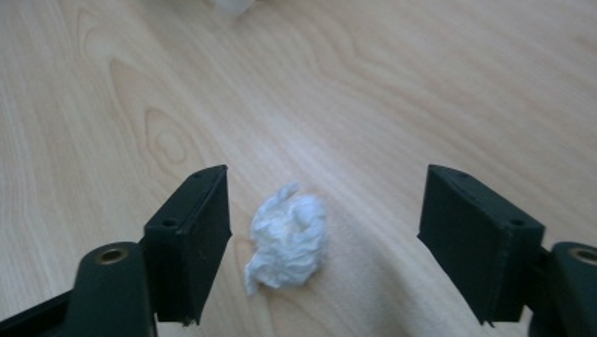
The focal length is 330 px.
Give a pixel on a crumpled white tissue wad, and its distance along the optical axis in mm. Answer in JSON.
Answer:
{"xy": [287, 239], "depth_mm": 136}

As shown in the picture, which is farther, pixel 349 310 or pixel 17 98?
pixel 17 98

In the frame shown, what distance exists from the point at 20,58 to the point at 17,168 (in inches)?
3.78

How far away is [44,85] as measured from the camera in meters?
0.207

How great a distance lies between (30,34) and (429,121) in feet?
0.918

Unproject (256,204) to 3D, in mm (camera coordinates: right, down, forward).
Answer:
(-20, 17, 155)

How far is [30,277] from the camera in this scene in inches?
5.77

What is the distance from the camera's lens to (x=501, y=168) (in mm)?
154

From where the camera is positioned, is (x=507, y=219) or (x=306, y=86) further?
(x=306, y=86)

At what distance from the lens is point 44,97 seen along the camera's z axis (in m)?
0.202

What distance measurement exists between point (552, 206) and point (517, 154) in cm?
2.7

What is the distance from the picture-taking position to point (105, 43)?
8.79 inches

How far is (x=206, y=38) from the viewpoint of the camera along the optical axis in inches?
8.52

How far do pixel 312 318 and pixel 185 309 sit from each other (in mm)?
71

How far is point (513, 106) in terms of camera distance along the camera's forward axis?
6.70 inches

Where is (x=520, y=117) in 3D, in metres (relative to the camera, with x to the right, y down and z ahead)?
(0.114, -0.026, 0.167)

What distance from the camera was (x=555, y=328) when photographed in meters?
0.061

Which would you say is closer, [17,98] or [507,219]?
[507,219]
